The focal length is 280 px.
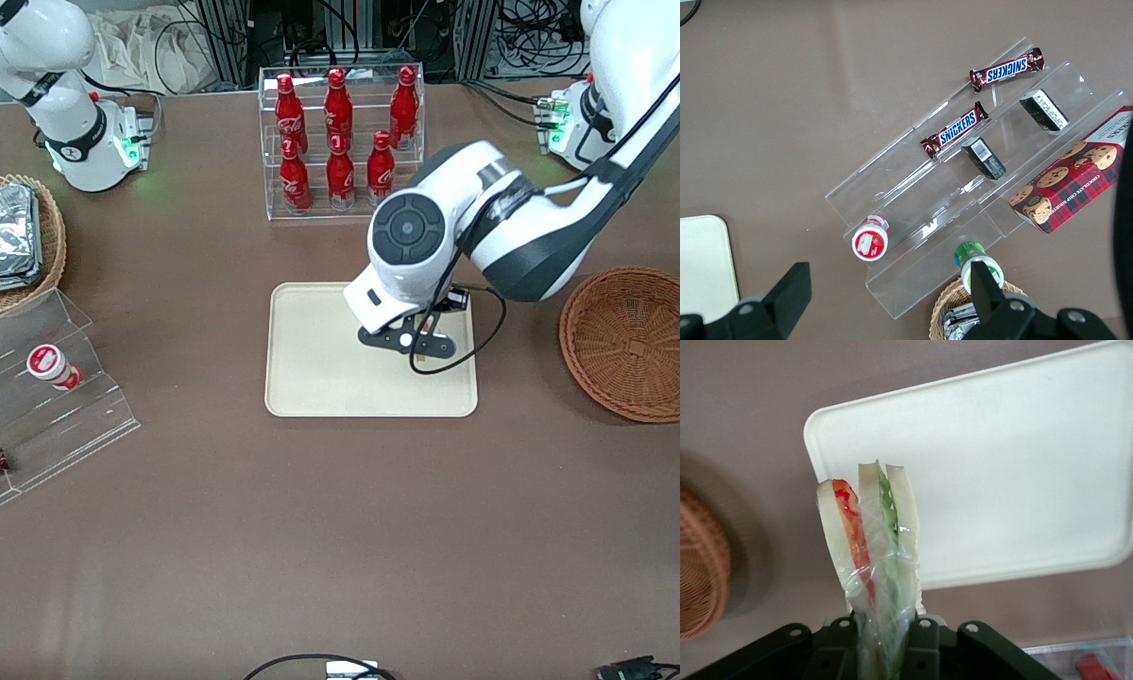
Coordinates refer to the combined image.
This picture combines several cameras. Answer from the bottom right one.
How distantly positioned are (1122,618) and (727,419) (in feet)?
1.98

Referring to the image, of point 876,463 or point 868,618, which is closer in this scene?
point 868,618

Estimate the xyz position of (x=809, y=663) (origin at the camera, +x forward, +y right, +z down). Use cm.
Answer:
(8.7, -3.2, 4.8)

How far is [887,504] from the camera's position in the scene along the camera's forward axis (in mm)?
150

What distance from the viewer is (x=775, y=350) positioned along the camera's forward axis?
0.30 metres

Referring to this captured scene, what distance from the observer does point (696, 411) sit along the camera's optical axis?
1.087 feet

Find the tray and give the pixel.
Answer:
(999, 481)

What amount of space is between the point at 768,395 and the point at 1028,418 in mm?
298

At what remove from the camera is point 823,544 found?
39.2cm

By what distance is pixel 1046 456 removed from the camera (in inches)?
12.55

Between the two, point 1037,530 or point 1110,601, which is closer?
point 1037,530

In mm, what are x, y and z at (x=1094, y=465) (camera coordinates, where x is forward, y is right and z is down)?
(319, 218, -56)

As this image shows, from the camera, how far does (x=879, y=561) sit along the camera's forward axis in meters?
0.13

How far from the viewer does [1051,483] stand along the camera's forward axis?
33.1 cm

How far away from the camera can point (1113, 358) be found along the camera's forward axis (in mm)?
277

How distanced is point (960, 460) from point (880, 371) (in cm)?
13.4

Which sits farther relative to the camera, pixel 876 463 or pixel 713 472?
pixel 713 472

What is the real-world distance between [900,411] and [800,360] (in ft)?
0.40

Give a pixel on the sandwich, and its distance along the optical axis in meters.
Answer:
(872,546), 0.133 meters
